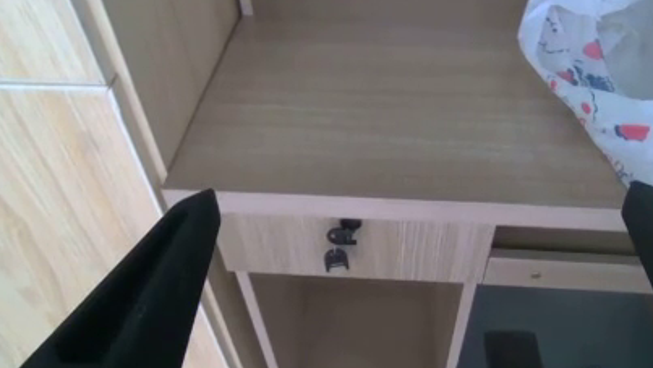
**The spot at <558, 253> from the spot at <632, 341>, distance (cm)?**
About 70.7 cm apart.

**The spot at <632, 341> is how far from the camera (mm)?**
The camera is 1048 mm from the spot at <632, 341>.

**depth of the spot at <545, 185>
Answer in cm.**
I'd estimate 47.5 cm.

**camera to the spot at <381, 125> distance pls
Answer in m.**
About 0.543 m.

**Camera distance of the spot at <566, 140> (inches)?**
It's about 20.3 in away.

